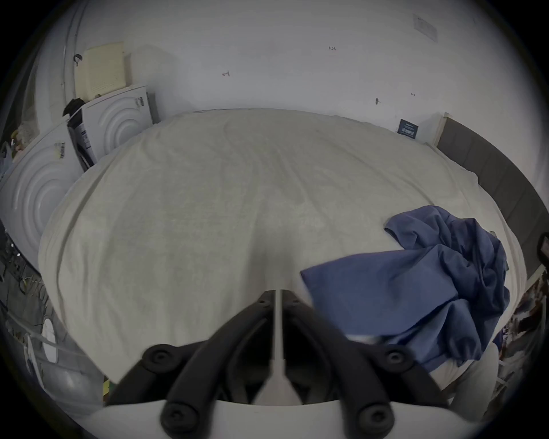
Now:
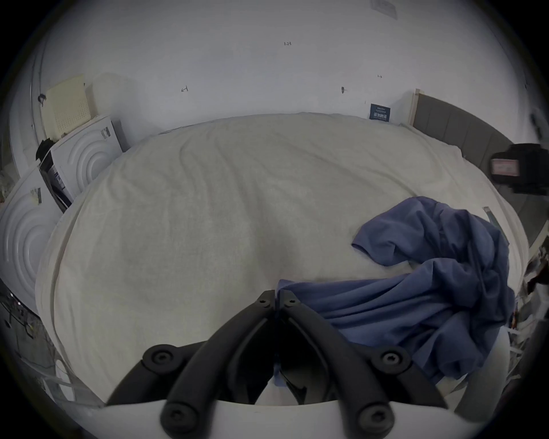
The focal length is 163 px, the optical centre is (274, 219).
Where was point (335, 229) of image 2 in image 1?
[370, 215]
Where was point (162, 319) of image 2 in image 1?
[212, 270]
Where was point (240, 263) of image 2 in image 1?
[295, 227]
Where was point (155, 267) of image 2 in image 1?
[207, 222]
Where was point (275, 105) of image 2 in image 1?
[311, 104]
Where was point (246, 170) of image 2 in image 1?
[293, 156]
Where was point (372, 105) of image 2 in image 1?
[402, 121]
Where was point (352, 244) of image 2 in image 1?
[385, 229]
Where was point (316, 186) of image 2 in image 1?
[354, 180]
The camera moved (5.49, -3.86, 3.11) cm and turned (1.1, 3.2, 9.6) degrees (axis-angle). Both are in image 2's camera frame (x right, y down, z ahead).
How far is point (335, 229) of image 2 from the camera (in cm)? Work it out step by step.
Same point in image 1: (370, 215)
Lens distortion: too large to triangulate
Estimated depth ≈ 20.4 cm
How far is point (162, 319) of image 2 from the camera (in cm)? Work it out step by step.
Same point in image 1: (212, 270)
Lens distortion: too large to triangulate
Estimated depth ≈ 12.5 cm
